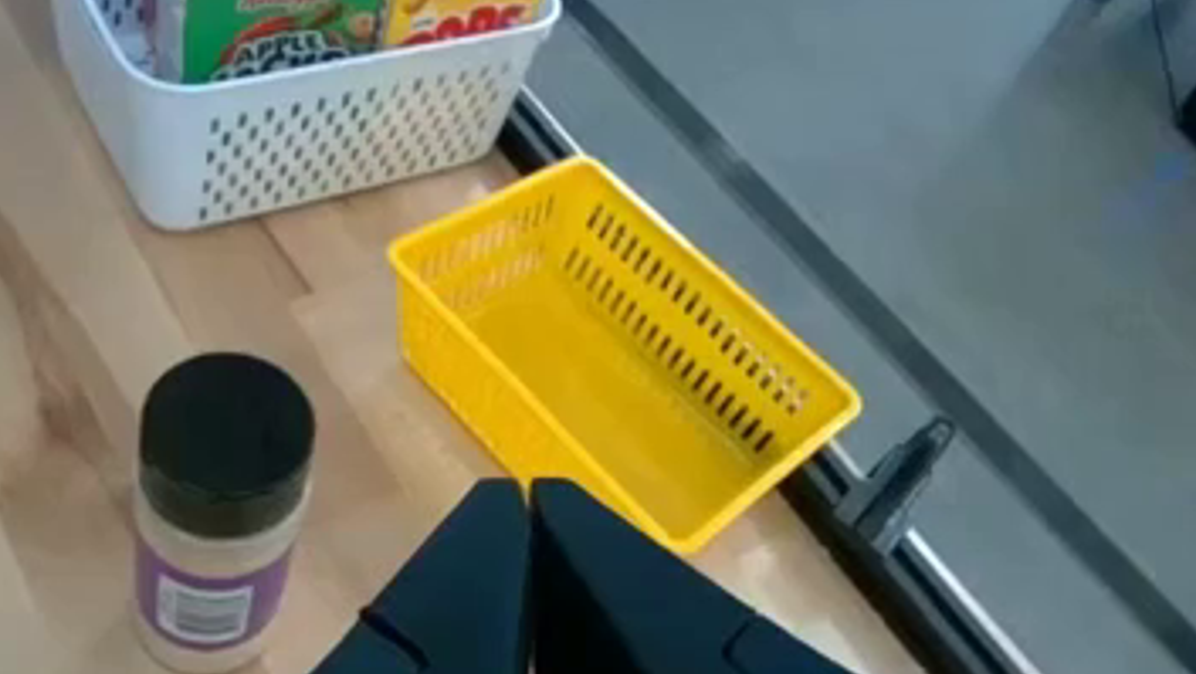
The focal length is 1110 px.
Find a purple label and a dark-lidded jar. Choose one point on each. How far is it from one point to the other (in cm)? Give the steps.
Purple label: pixel (204, 611), depth ~ 31.8 cm
Dark-lidded jar: pixel (228, 418), depth ~ 28.0 cm
Offset across the image ~ 5.9 cm
Depth offset = 31.8 - 28.0 = 3.8 cm
Distance = sqrt(offset across the image**2 + depth offset**2) = sqrt(5.9**2 + 3.8**2) = 7.0 cm
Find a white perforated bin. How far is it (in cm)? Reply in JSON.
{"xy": [252, 147], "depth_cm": 42.5}
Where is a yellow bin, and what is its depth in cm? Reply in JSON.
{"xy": [635, 387], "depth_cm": 45.5}
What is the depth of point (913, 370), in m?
1.72
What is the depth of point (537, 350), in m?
0.46
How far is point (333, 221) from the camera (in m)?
0.48
